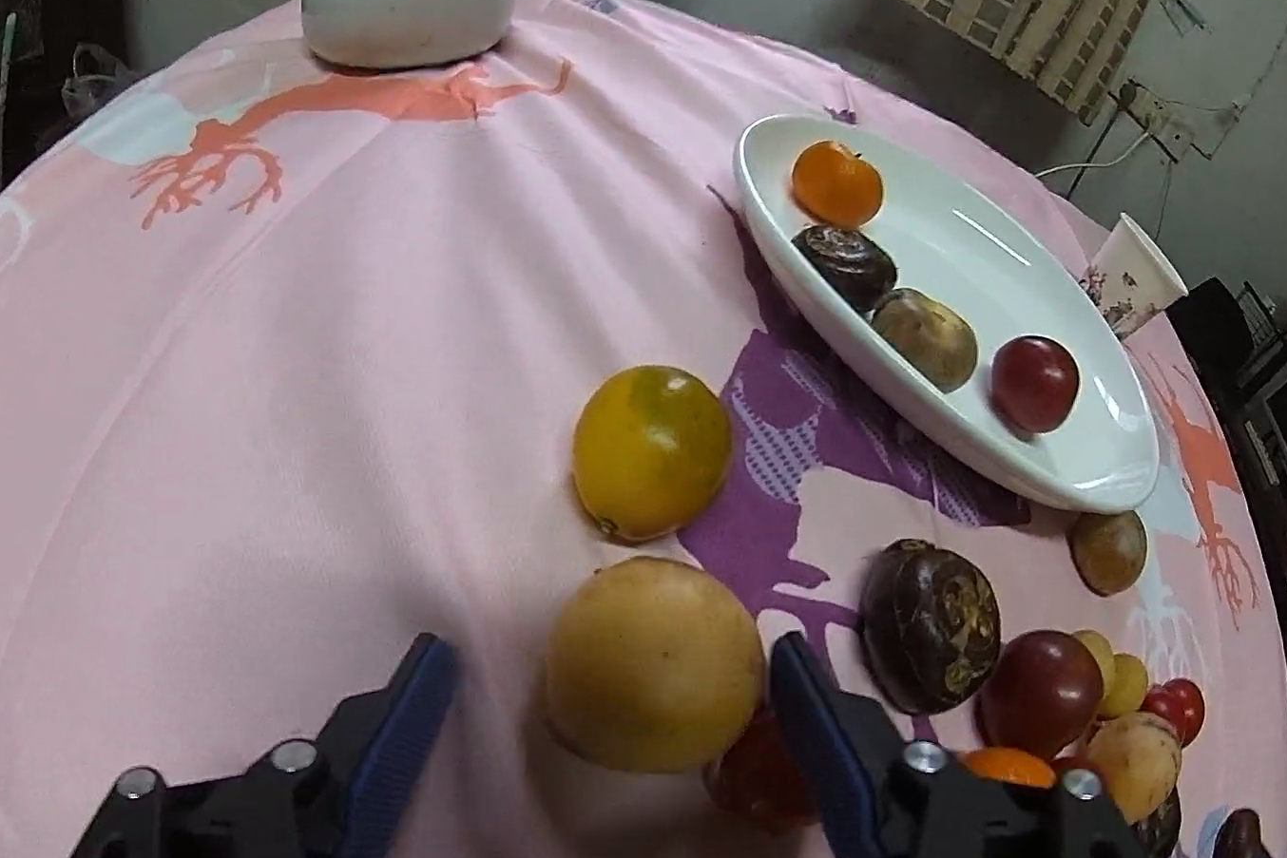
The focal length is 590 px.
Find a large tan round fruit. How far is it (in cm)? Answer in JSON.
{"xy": [652, 660], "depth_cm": 10.4}
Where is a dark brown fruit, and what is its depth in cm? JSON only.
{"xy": [931, 631], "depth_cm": 12.4}
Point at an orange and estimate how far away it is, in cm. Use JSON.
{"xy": [836, 184], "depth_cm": 22.3}
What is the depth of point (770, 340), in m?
0.193
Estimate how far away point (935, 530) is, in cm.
16.8
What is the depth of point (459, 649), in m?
0.123
